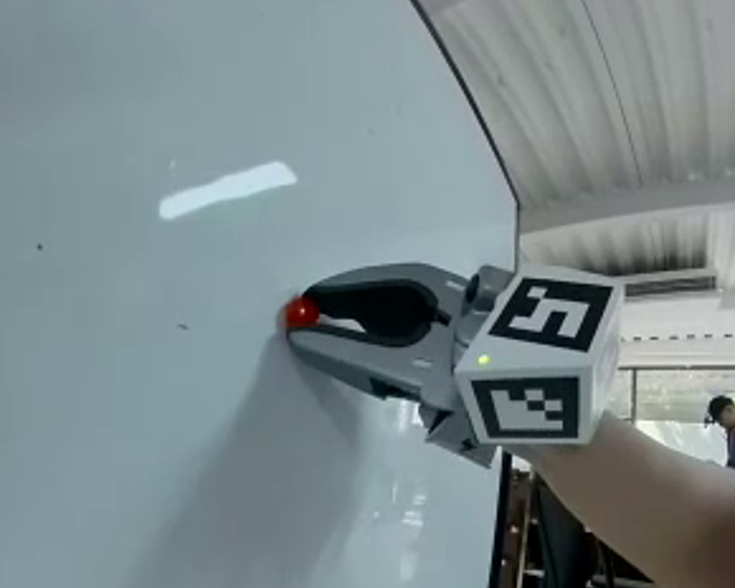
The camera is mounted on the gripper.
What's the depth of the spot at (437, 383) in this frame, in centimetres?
20.9

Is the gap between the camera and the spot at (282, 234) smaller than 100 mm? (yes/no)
no

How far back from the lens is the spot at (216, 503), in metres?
0.197

